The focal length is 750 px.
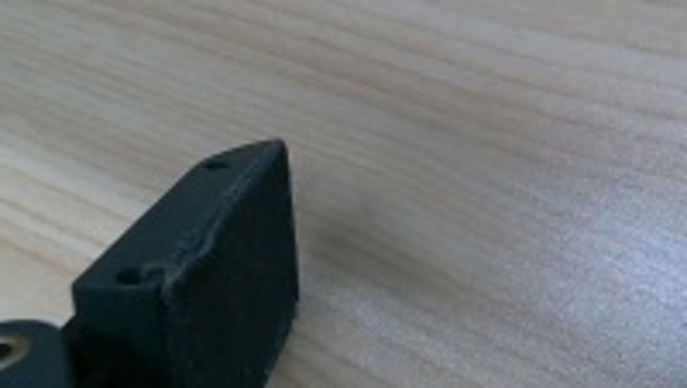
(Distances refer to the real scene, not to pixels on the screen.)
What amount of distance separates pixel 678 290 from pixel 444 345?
34 millimetres

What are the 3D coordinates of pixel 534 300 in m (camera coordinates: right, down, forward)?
(0.027, 0.015, 0.102)

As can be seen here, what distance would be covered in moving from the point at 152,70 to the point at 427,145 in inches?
1.89

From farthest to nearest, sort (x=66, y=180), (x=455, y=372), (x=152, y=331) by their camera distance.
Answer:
(x=66, y=180), (x=455, y=372), (x=152, y=331)

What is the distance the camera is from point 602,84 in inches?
4.55

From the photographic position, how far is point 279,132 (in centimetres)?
12.1

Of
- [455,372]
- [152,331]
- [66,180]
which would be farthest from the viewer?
[66,180]

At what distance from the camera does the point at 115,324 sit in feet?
0.225

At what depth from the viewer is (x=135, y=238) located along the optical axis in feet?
0.244

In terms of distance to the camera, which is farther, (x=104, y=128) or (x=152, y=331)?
(x=104, y=128)

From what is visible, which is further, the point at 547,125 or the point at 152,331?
the point at 547,125

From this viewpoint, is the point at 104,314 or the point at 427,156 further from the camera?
the point at 427,156

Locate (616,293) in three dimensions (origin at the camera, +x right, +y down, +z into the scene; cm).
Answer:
(3.8, 1.4, 10.1)

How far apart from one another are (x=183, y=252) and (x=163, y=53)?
6.9 centimetres

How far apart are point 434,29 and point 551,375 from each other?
61mm

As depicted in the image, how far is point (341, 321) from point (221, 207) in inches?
1.36

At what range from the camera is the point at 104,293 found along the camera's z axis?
68mm

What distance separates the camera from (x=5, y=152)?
0.128 meters

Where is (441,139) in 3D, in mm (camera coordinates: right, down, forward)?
(16, -9, 116)

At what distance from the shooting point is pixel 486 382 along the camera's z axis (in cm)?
9.9

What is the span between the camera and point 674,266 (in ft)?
0.331

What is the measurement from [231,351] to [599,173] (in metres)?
0.061

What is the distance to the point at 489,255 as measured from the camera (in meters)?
0.106
